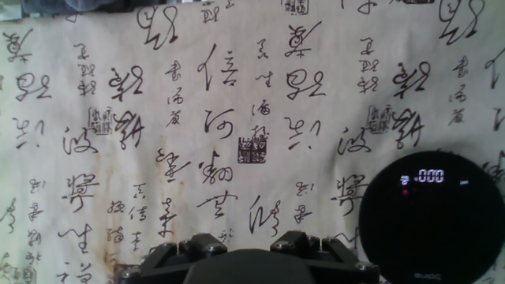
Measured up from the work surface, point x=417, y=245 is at 2 cm.
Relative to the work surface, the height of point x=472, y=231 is 2 cm.
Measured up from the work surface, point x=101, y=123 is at 0 cm.
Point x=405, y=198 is 2 cm above the work surface.
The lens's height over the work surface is 39 cm.
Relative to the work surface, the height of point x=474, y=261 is 2 cm.
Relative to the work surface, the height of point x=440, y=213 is 2 cm.
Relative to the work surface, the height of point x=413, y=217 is 2 cm.
